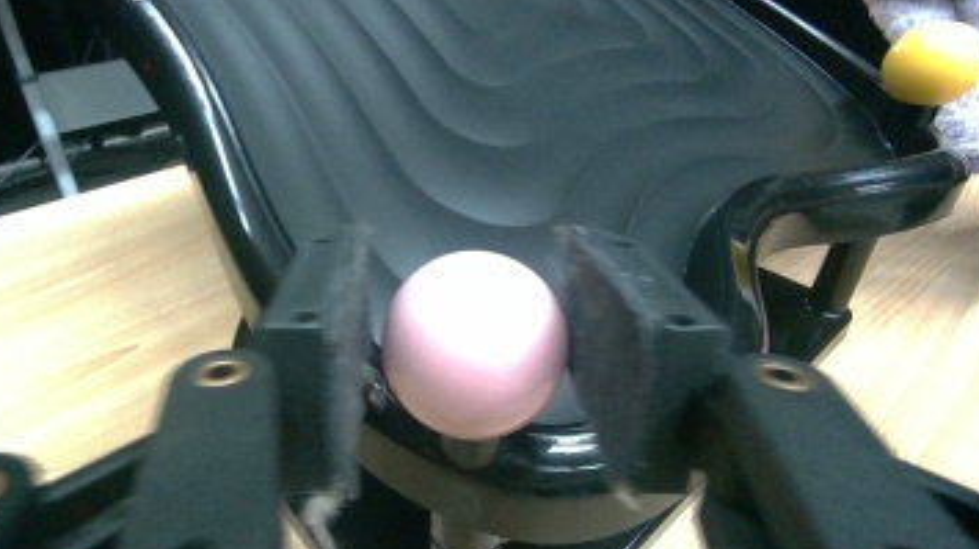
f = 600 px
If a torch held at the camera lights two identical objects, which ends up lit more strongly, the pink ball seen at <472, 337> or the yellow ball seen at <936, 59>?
The pink ball.
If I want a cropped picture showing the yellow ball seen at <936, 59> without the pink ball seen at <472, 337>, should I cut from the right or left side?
Left.
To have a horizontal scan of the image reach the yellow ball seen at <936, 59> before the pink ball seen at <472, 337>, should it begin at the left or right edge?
Right.
